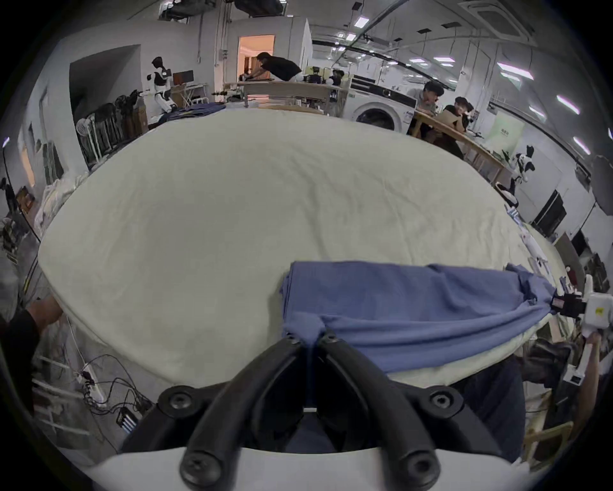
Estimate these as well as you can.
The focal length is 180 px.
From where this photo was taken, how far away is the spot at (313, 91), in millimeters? 1127
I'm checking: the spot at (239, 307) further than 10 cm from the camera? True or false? True
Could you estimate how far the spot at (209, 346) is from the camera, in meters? 0.132
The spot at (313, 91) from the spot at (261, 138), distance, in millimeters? 1184
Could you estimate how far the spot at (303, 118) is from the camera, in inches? 27.2
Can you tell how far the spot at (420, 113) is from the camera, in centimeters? 107.7
